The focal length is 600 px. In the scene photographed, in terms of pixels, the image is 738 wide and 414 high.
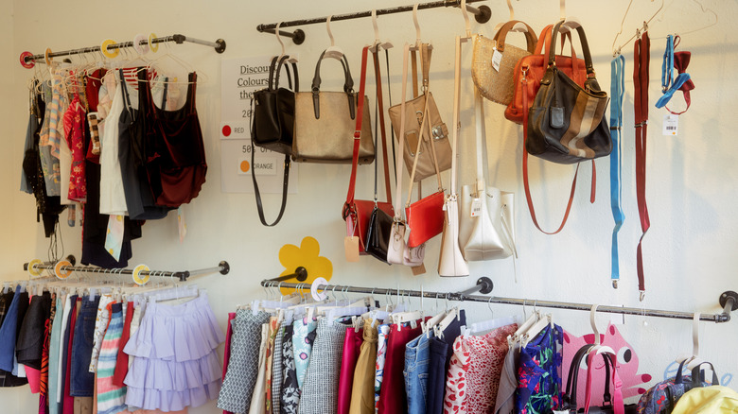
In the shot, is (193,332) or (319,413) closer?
(319,413)

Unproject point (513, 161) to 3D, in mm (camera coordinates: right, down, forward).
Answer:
(579, -184, 2396)

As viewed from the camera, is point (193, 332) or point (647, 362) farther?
point (193, 332)

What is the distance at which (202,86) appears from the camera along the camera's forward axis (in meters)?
3.11

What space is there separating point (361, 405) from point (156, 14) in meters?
2.35

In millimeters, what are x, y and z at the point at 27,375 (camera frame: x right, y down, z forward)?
(-1751, 867, 3066)

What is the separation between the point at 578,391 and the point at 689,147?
0.98 m

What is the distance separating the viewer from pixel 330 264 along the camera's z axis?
2793 mm

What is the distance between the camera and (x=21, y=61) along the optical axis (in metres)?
3.25

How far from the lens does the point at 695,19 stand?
6.91ft

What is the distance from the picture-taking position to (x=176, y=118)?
9.36ft

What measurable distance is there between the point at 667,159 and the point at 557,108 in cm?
61

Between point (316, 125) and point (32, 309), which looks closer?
point (316, 125)

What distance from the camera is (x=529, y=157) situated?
7.80 ft

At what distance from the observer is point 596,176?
2.26 metres

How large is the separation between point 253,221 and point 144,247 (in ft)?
2.45

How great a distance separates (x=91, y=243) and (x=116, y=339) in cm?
60

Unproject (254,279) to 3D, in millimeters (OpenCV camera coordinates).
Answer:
(-571, 363, 2994)

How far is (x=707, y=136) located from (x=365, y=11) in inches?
55.6

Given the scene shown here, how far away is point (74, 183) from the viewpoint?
2951 mm

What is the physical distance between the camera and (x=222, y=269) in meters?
3.04
